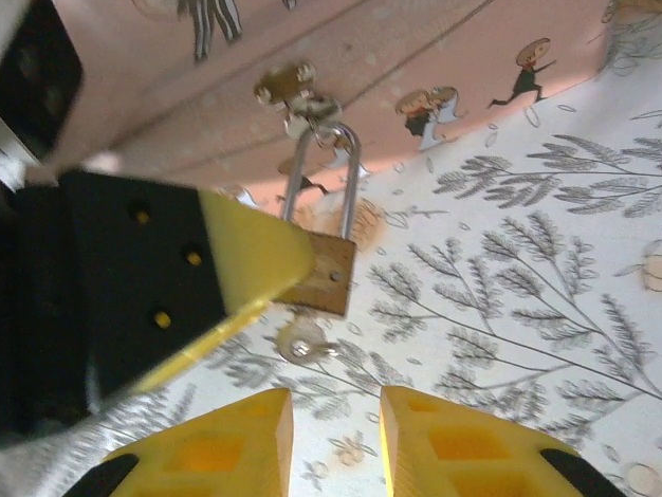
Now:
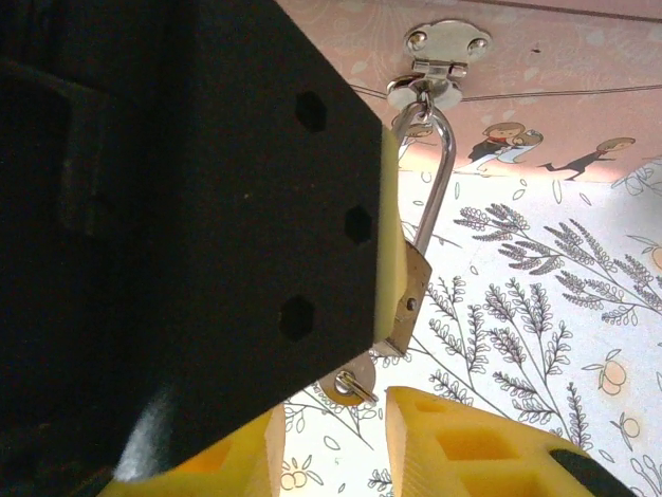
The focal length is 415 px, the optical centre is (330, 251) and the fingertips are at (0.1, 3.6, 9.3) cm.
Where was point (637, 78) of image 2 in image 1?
[462, 6]
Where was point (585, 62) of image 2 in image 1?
[396, 28]
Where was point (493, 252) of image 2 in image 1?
[479, 202]
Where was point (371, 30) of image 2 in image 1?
[234, 109]
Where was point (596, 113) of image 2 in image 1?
[470, 46]
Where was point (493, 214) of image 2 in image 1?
[470, 169]
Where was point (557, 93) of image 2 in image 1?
[413, 56]
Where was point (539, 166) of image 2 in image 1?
[489, 107]
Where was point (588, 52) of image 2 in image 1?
[387, 22]
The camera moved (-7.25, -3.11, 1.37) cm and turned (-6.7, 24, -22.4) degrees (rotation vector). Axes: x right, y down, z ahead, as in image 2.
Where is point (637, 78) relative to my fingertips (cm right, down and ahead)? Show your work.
In image 1: (462, 6)
Lens distortion: small
With the camera's turn undone = (462, 6) rotated by (6.7, -24, 22.4) degrees = (381, -2)
Shift in x = 381 - 637 = -256 px
Pixels from centre = 381 - 330 = 51 px
Depth = (focal length * move right - pixels from centre * move ahead) / shift = (415 * (-7.25) - 51 * 1.37) / (-256) = (-3008.75 - 69.87) / (-256) = -3078.62 / (-256) = 12.0 cm
Right of the camera ~ 9.0 cm
Down from the camera ~ -5.1 cm
Offset = (right, down, depth) - fingertips = (9.0, -5.1, 12.0) - (0.1, 3.6, 9.3) = (8.9, -8.7, 2.7) cm
Between the fingers? no
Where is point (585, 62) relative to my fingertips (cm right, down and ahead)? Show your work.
In image 1: (396, 28)
Lens distortion: small
With the camera's turn undone = (396, 28) rotated by (6.7, -24, 22.4) degrees = (318, -21)
Shift in x = 318 - 585 = -267 px
Pixels from centre = 318 - 330 = -12 px
Depth = (focal length * move right - pixels from centre * move ahead) / shift = (415 * (-7.25) - (-12) * 1.37) / (-267) = (-3008.75 - (-16.44)) / (-267) = -2992.31 / (-267) = 11.2 cm
Right of the camera ~ 7.0 cm
Down from the camera ~ -5.2 cm
Offset = (right, down, depth) - fingertips = (7.0, -5.2, 11.2) - (0.1, 3.6, 9.3) = (6.9, -8.8, 1.9) cm
Between the fingers? no
